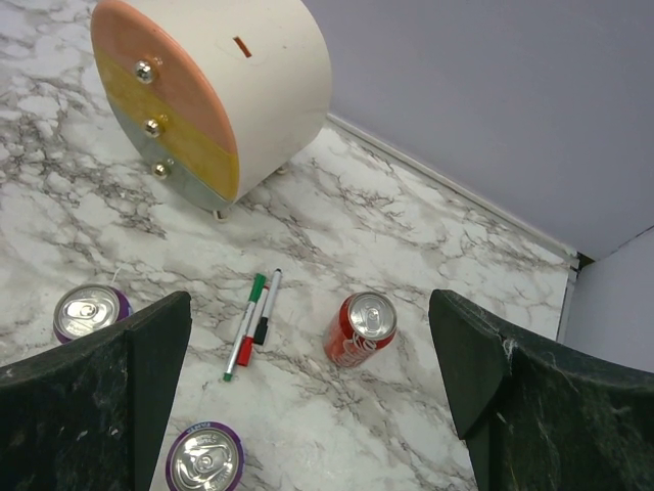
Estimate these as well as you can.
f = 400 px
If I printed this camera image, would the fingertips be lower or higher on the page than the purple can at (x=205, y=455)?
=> higher
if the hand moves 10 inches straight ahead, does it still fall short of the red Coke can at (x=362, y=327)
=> no
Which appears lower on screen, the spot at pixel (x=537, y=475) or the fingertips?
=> the spot at pixel (x=537, y=475)
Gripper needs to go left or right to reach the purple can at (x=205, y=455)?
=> left
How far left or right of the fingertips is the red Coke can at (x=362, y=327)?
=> 1.7 inches right
